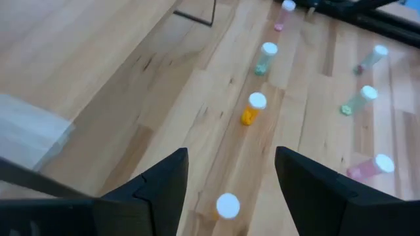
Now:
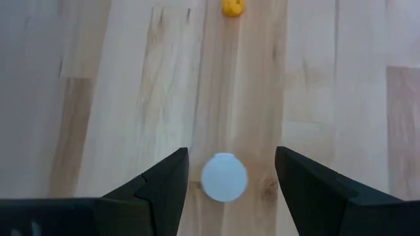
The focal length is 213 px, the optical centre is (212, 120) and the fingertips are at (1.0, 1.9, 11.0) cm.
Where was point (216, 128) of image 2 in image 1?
[220, 184]
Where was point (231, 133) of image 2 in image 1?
[228, 190]
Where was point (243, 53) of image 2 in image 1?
[246, 146]
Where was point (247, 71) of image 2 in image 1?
[245, 157]
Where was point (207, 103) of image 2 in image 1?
[218, 168]
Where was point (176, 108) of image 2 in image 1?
[199, 166]
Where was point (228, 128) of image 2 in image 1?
[227, 186]
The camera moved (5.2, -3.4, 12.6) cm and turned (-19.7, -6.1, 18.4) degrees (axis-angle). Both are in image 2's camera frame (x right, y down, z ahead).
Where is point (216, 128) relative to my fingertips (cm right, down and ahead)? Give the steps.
Same point in image 1: (220, 184)
Lens distortion: small
With the camera's turn undone = (220, 184) rotated by (19.7, 6.1, -18.4) degrees = (250, 101)
Disparity in x = 250 - 216 = 34 px
Pixels from centre = 250 - 212 = 38 px
Depth = (focal length * move right - pixels from centre * move ahead) / disparity = (213 * 5.2 - 38 * 12.6) / 34 = (1107.6 - 478.8) / 34 = 628.8 / 34 = 18.5 cm
Right of the camera = (x - centre x) * depth / focal length = (216 - 212) * 18.5 / 213 = 0.3 cm
Down from the camera = (y - centre y) * depth / focal length = (128 - 120) * 18.5 / 213 = 0.7 cm
From the fingertips = (right, down, depth) - fingertips = (0.3, 0.7, 18.5) - (1.0, 1.9, 11.0) = (-0.7, -1.2, 7.5) cm
Between the fingers? no
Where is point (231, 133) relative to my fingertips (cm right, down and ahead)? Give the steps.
Same point in image 1: (228, 190)
Lens distortion: small
With the camera's turn undone = (228, 190) rotated by (19.7, 6.1, -18.4) degrees = (259, 104)
Disparity in y = 104 - 133 = -29 px
Pixels from centre = 104 - 120 = -16 px
Depth = (focal length * move down - pixels from centre * move ahead) / disparity = (213 * (-3.4) - (-16) * 12.6) / (-29) = (-724.2 - (-201.6)) / (-29) = -522.6 / (-29) = 18.0 cm
Right of the camera = (x - centre x) * depth / focal length = (231 - 212) * 18.0 / 213 = 1.6 cm
Down from the camera = (y - centre y) * depth / focal length = (133 - 120) * 18.0 / 213 = 1.1 cm
From the fingertips = (right, down, depth) - fingertips = (1.6, 1.1, 18.0) - (1.0, 1.9, 11.0) = (0.6, -0.8, 7.0) cm
Between the fingers? no
